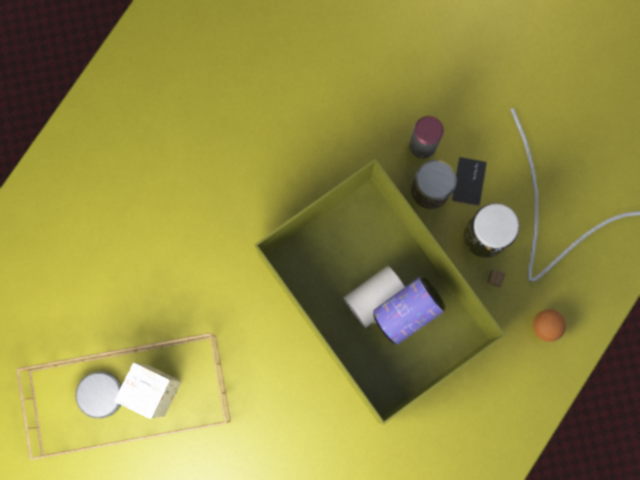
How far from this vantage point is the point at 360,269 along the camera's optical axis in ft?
7.14

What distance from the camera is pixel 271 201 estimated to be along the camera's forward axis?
7.204ft

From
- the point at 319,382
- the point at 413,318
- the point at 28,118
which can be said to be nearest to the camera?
the point at 413,318

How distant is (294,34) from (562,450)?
134.0cm

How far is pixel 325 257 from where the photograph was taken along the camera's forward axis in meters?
2.18

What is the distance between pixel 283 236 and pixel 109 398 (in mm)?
431

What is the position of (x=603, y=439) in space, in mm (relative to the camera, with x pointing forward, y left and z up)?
(2948, -718, -505)

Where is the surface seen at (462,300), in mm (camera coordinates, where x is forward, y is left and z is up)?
(2141, -262, -111)

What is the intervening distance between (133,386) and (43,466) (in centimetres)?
30.4

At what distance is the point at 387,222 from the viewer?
218.7 centimetres

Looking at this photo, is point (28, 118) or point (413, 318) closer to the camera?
point (413, 318)

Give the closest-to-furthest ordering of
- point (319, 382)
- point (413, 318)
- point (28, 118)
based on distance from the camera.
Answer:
point (413, 318)
point (319, 382)
point (28, 118)

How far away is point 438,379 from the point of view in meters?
2.06

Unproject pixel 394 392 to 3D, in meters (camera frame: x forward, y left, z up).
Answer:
(2.145, -0.137, -0.281)

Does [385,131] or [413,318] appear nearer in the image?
[413,318]

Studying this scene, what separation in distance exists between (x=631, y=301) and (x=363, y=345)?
50.7 cm

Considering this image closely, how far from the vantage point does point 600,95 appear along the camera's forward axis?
2.22 m

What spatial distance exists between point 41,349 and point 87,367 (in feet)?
0.30

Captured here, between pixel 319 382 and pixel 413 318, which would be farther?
pixel 319 382

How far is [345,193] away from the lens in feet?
7.04

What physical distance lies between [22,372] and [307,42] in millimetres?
821

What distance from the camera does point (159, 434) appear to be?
204.7cm

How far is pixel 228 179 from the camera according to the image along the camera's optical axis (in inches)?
86.67
